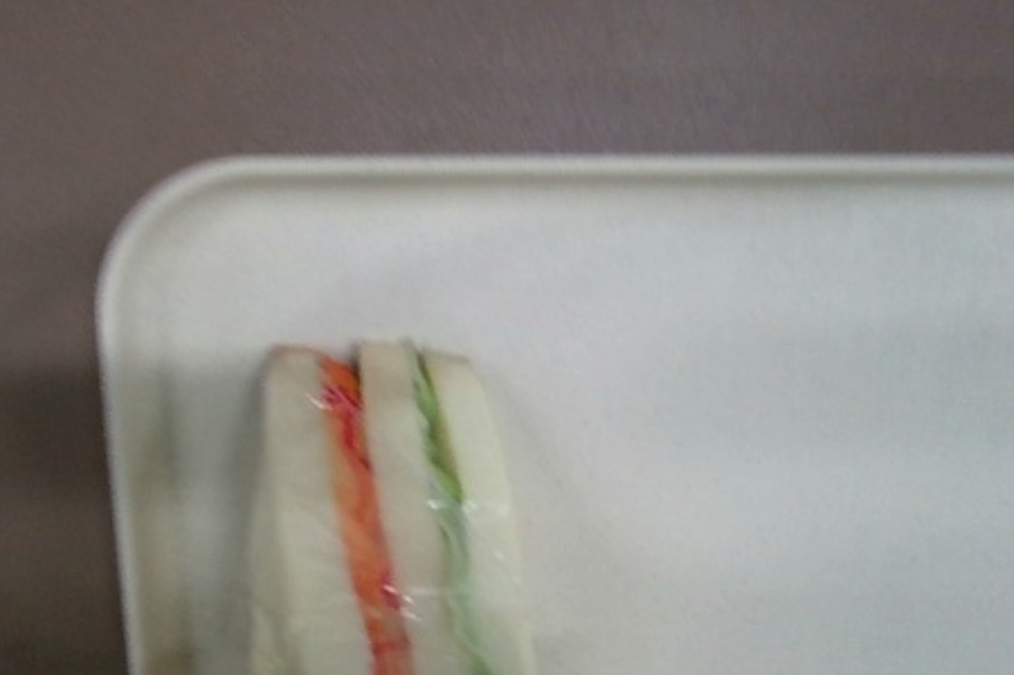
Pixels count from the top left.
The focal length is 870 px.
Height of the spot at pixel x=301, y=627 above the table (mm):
47
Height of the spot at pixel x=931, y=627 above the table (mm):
0
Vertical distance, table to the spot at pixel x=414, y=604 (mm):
46
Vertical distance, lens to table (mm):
204
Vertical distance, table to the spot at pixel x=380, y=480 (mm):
30
